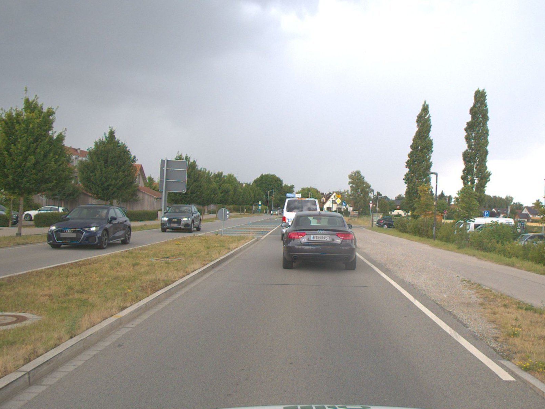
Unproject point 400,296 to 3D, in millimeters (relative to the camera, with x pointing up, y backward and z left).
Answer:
(-1527, -9528, -2234)

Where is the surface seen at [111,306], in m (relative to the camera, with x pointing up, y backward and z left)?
(-1.34, -7.68, 2.21)

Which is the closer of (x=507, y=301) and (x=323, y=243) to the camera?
(x=507, y=301)

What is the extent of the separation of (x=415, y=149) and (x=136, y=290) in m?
64.4

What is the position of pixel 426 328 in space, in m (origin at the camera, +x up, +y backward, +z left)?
(-1.53, -7.03, -1.99)

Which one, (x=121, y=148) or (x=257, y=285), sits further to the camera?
(x=121, y=148)

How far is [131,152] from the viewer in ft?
136

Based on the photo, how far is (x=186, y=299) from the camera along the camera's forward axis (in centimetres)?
896

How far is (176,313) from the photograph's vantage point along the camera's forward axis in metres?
7.68

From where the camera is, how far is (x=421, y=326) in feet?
23.5

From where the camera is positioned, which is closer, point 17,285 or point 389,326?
point 389,326

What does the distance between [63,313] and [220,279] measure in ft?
14.5

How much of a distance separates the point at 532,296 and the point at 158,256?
9.89 meters

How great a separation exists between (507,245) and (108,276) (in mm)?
23819

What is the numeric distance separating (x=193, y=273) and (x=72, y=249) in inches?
344

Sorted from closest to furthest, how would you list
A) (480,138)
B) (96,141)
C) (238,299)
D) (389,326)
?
1. (389,326)
2. (238,299)
3. (96,141)
4. (480,138)

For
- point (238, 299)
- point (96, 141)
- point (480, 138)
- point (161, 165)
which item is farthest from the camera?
point (480, 138)

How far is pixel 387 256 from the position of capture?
19047 mm

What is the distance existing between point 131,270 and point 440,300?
644 cm

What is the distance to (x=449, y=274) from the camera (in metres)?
14.2

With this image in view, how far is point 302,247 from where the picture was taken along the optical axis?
41.0 ft

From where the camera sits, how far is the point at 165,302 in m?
8.72

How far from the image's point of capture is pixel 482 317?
813cm
